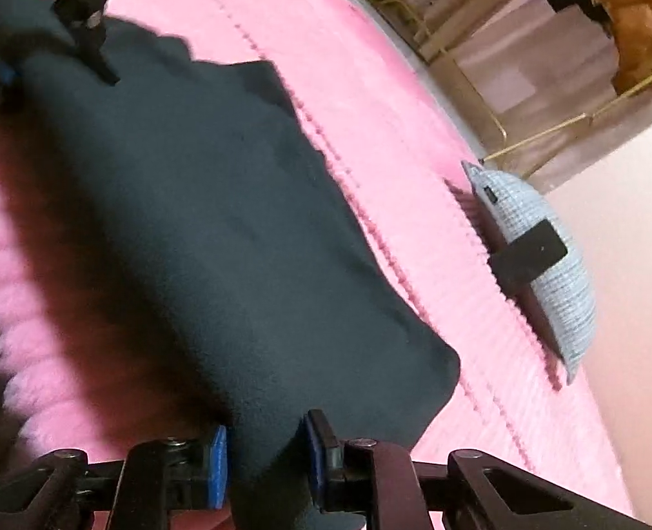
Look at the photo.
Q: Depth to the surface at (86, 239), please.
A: Approximately 181 millimetres.
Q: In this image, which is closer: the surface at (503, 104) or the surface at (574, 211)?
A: The surface at (574, 211).
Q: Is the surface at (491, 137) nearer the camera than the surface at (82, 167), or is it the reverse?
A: The surface at (82, 167).
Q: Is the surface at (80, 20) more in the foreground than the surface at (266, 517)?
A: No.
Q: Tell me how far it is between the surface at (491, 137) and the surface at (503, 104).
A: Approximately 167 millimetres.
